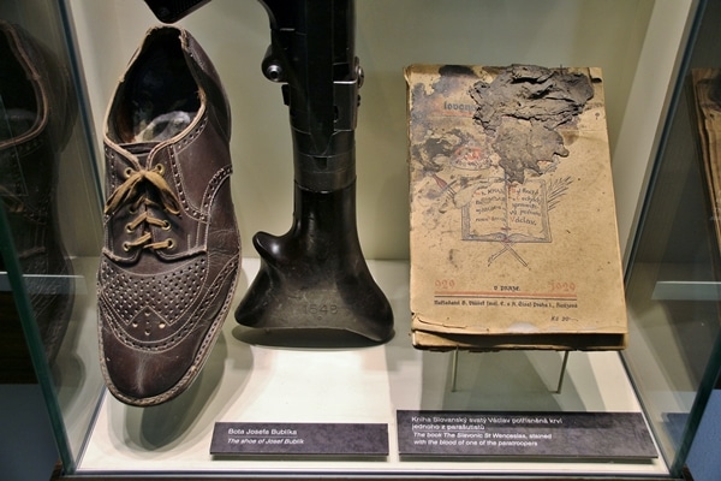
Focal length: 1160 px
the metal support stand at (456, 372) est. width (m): 0.084
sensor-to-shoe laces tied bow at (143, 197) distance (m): 0.839
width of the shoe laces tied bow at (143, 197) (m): 0.053
